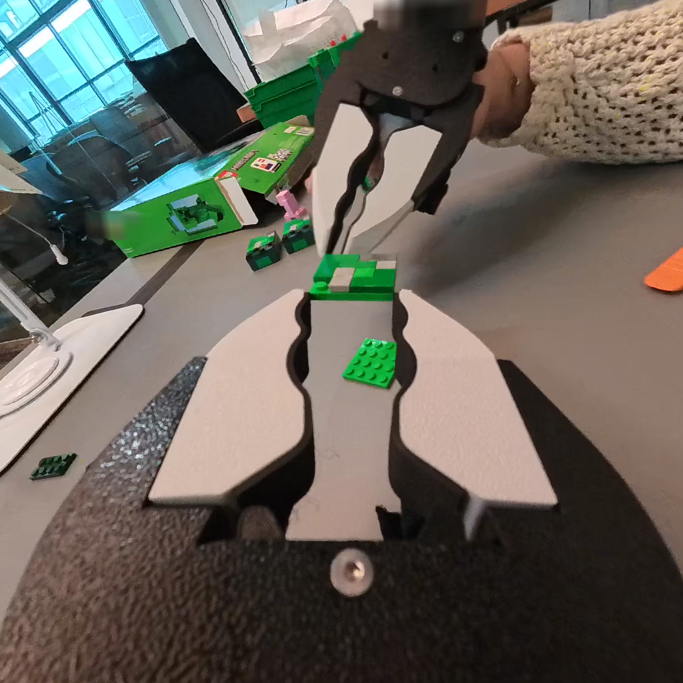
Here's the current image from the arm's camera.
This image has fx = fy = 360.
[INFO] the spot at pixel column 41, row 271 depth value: 248.7 centimetres
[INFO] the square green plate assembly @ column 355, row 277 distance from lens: 13.8 centimetres
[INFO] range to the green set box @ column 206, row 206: 49.2 centimetres
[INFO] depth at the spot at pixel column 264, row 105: 70.0 centimetres
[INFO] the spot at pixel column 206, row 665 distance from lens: 4.4 centimetres
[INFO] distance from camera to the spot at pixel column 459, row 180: 35.6 centimetres
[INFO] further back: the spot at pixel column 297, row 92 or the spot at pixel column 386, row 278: The spot at pixel column 297, row 92
